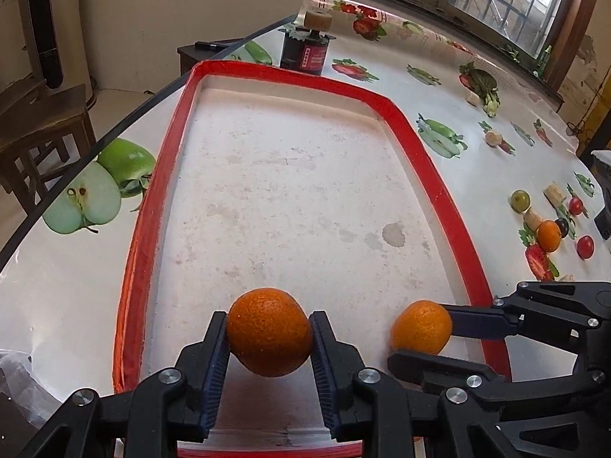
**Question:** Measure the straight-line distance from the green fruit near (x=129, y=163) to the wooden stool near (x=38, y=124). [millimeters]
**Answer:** 858 millimeters.

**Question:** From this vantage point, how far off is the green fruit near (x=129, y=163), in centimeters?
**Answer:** 19.2 centimeters.

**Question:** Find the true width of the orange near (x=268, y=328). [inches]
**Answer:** 1.2 inches.

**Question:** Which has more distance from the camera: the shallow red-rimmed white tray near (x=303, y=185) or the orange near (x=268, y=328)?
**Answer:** The shallow red-rimmed white tray.

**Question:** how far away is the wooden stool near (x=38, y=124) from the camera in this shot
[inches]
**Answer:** 26.6 inches.

